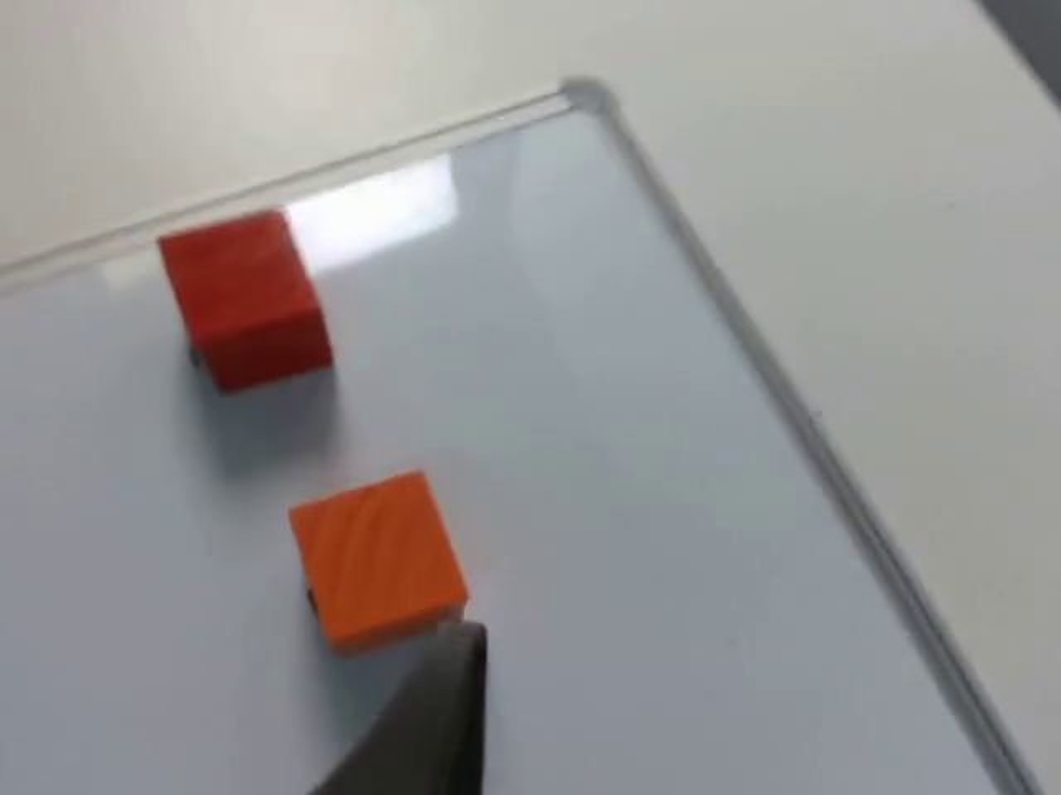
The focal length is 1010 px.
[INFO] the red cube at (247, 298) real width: 4.8 centimeters
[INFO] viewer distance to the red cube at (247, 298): 37.9 centimeters
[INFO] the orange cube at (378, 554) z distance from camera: 34.5 centimeters
